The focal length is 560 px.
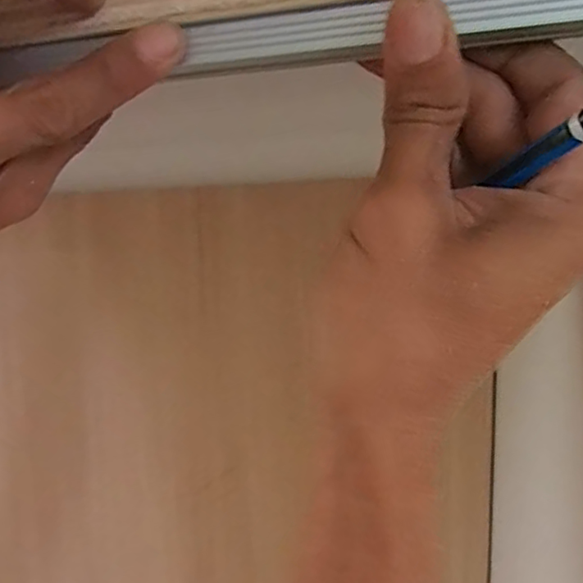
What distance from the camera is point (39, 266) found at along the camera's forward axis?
629mm

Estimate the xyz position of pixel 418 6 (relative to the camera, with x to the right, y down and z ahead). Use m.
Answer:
(0.035, -0.079, 0.159)

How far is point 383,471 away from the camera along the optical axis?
16.2cm

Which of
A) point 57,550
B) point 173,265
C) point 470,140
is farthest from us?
point 57,550

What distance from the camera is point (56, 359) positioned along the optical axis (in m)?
0.643

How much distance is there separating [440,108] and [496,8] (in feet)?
0.107

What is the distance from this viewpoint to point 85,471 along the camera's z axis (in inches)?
25.42

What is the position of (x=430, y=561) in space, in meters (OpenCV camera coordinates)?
(0.042, 0.081, 0.163)

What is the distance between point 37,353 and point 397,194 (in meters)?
0.593

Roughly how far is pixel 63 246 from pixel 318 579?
53.9 cm

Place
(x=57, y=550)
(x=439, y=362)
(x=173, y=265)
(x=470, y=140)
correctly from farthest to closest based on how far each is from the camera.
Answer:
(x=57, y=550) > (x=173, y=265) > (x=470, y=140) > (x=439, y=362)

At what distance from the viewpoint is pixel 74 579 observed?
0.678 metres

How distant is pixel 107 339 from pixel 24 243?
142mm

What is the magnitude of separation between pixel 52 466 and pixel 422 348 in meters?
0.629

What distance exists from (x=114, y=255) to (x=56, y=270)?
0.232ft

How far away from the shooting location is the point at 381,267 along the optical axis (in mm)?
157

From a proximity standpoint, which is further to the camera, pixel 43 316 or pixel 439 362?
pixel 43 316

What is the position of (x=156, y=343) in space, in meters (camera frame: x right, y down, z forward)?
(-0.148, 0.058, 0.608)

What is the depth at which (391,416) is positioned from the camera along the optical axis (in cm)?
16.0

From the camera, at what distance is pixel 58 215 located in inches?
24.62

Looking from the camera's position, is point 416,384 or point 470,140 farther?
point 470,140

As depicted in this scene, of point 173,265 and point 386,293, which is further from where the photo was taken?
point 173,265

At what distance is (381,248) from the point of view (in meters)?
0.157
